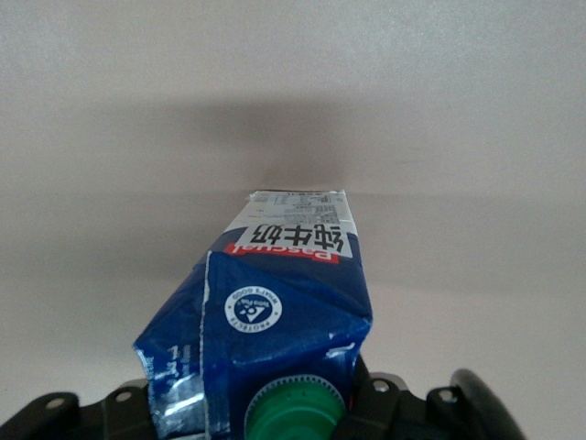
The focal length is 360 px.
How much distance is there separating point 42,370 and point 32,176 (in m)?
0.23

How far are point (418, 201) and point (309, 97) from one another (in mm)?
115

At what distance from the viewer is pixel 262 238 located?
0.500 ft

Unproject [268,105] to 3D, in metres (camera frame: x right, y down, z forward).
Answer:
(-0.019, -0.084, 0.259)

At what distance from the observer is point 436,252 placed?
290 mm

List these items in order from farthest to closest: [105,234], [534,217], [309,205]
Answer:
[105,234]
[534,217]
[309,205]

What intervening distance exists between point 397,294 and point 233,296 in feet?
0.75

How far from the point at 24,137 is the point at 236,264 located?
0.27m

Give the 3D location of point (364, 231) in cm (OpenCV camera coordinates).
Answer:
(5.7, 0.8, 28.9)

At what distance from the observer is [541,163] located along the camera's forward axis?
0.837 ft

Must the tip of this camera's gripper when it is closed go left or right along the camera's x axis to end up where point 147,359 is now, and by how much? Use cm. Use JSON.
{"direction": "left", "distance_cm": 3.0}

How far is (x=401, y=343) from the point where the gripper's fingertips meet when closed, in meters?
0.20

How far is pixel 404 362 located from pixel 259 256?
264mm

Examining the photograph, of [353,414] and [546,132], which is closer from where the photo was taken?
[353,414]

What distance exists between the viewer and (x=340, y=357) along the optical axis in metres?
0.10

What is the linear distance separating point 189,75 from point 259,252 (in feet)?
0.59

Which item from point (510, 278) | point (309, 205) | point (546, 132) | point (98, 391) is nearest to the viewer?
point (309, 205)

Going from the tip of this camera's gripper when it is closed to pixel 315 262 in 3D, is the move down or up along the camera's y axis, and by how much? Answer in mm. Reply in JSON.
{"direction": "up", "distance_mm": 45}

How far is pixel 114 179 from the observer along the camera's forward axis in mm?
293

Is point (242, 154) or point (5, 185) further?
point (5, 185)

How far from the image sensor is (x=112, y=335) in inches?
14.17

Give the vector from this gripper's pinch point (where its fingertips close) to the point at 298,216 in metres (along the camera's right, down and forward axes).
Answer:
(0.012, -0.062, 0.024)

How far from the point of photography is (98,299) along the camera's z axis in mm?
344

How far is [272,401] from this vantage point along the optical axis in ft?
0.31

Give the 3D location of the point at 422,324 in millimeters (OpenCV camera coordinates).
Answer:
(115, 92, 317)

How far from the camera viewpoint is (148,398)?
0.10 metres

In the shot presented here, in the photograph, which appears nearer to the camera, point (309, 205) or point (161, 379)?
point (161, 379)
